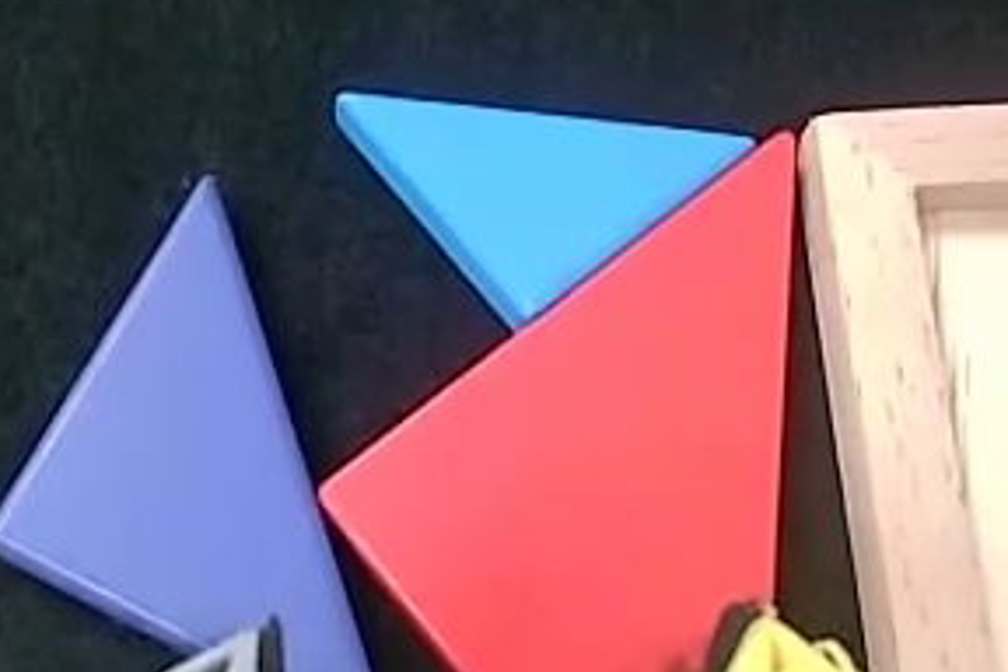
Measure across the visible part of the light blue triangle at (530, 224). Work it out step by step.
Physical size ≈ 2.5 cm
Edge pixels: (520, 324), (543, 112)
Size in the image = √((543 − 520)² + (324 − 112)²) = 213 px
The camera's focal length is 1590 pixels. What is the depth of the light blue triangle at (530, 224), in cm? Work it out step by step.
Depth = focal length × physical size ÷ size in the image = 1590 × 2.5 ÷ 213 = 18.7 cm
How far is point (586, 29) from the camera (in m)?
0.189
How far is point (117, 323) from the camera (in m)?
0.171
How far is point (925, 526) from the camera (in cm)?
17.0
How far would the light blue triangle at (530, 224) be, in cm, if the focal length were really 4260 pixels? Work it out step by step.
Depth = focal length × physical size ÷ size in the image = 4260 × 2.5 ÷ 213 = 50.0 cm
